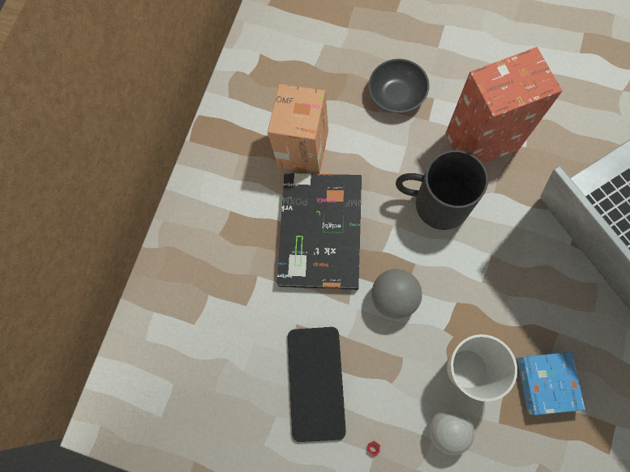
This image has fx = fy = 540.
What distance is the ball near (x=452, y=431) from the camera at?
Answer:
About 689 mm
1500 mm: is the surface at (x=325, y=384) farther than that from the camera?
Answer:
No
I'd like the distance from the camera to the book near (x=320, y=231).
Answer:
About 809 mm
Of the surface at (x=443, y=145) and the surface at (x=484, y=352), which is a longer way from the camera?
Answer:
The surface at (x=443, y=145)
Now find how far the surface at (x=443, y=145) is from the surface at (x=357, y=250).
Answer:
About 225 mm
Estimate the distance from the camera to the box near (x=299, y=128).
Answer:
About 736 mm
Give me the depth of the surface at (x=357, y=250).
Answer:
About 798 mm
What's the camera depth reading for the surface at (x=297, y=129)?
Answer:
About 736 mm
